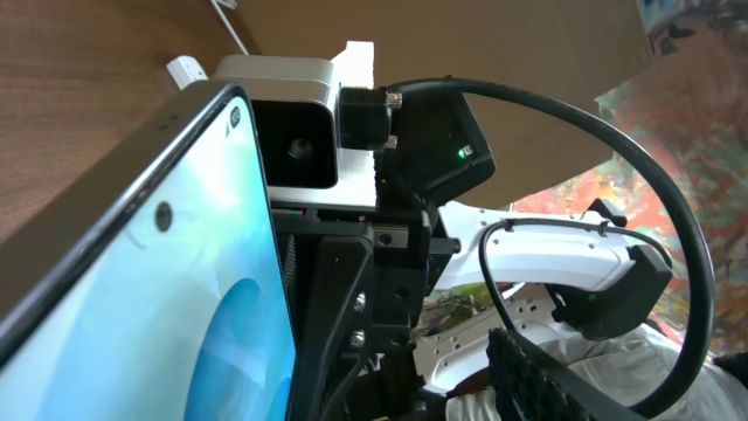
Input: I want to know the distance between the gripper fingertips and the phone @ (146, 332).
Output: Approx. 2.3 in.
